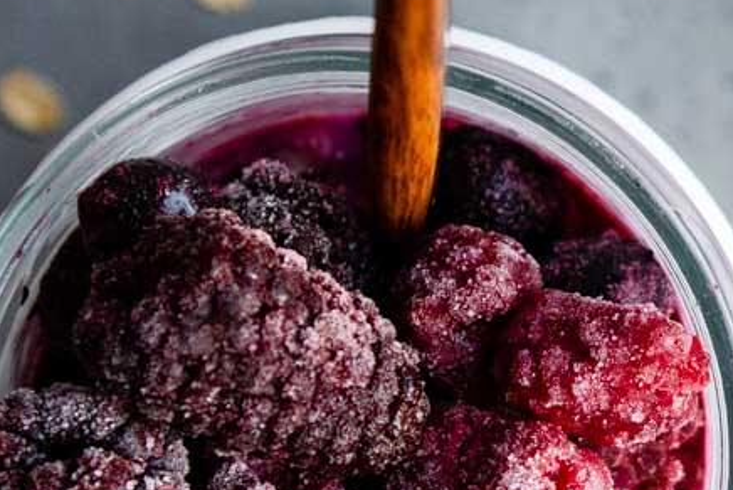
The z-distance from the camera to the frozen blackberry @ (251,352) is 0.307m.
